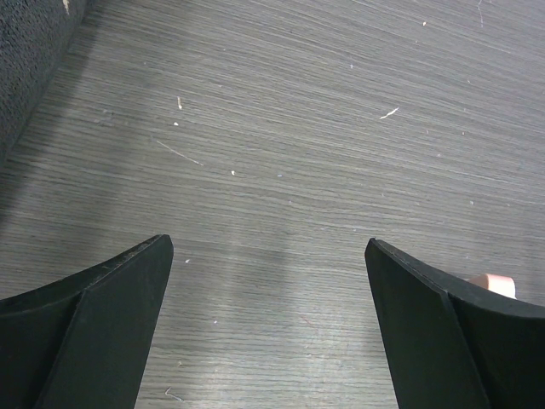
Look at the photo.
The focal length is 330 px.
For this image, is the spot at (132, 135) less than 20 cm away from the camera?
no
Find the depth of the spot at (351, 250).
26.5 cm
I want the one farther from the camera, the spot at (295, 93) or the spot at (463, 44).
the spot at (463, 44)
Which object lies further away from the lens, the spot at (491, 227) or the spot at (111, 84)?
the spot at (491, 227)
